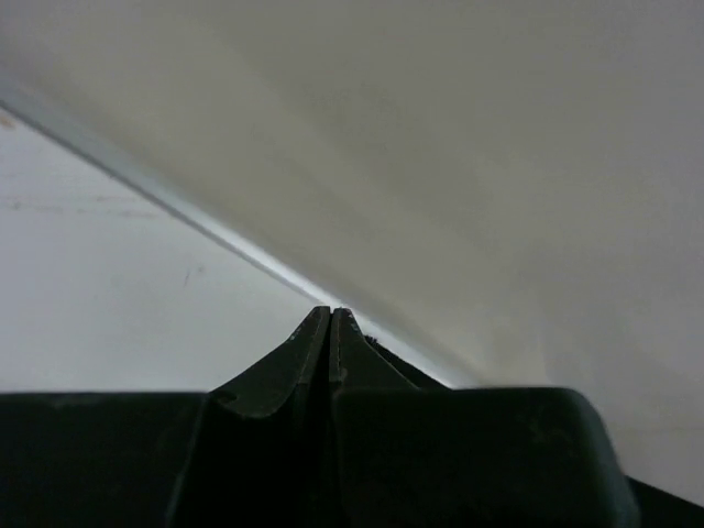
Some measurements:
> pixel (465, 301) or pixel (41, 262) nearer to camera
Pixel (41, 262)
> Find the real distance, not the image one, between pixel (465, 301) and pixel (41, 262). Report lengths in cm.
About 49.9 centimetres
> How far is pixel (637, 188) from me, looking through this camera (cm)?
About 38.4 centimetres
